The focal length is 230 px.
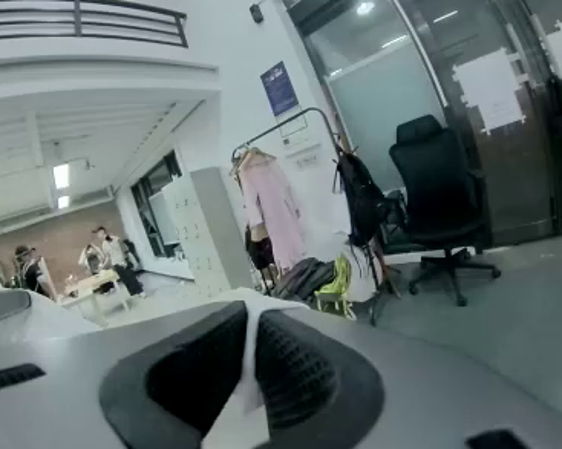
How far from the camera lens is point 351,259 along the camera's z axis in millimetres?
1613

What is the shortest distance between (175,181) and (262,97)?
155.7 cm

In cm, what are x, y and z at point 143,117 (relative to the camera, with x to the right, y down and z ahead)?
(-195.9, -149.9, 269.9)

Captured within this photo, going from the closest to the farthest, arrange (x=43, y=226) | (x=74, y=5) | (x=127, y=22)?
(x=74, y=5)
(x=127, y=22)
(x=43, y=226)

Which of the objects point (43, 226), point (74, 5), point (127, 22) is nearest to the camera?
point (74, 5)

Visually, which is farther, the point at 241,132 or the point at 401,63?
the point at 241,132

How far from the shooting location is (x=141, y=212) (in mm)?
4669

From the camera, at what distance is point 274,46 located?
1.792m

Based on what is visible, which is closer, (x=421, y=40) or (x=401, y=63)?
(x=421, y=40)

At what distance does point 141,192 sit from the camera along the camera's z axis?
4532 mm

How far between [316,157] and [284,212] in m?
0.589

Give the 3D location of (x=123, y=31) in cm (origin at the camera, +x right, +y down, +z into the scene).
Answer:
(-168.9, -207.2, 161.7)

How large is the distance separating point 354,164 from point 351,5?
66.67 inches

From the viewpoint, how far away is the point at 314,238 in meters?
2.401

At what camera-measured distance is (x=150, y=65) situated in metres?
1.689

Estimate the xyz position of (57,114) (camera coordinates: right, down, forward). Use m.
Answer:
(-2.382, -1.106, 1.606)

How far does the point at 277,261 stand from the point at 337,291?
576 millimetres

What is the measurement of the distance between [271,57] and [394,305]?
7.872ft

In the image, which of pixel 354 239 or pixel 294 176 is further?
pixel 294 176

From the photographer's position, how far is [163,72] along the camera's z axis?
1.796 m

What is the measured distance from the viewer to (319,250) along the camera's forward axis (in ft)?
7.920

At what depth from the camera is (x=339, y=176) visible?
1.559 metres

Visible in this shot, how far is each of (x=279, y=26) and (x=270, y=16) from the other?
171 mm
